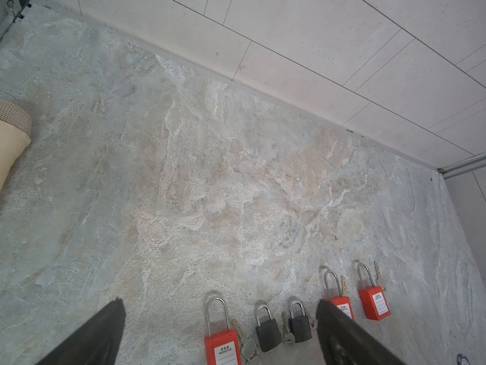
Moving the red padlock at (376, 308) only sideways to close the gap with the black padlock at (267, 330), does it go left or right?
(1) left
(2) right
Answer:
(1) left
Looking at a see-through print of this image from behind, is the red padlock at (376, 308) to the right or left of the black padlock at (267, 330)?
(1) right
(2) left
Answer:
(2) left
